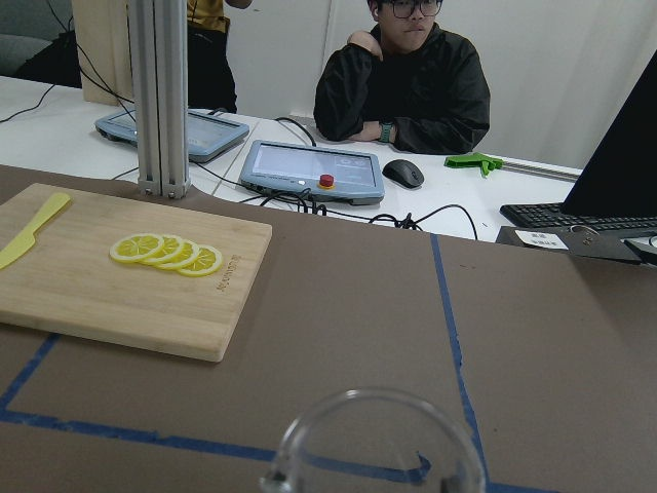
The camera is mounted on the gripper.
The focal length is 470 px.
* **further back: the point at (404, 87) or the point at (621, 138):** the point at (404, 87)
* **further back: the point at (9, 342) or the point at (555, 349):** the point at (555, 349)
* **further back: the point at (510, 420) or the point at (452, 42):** the point at (452, 42)
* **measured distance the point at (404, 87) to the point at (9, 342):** 1.15 metres
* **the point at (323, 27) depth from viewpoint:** 2.34 metres
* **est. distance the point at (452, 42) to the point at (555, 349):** 1.03 metres
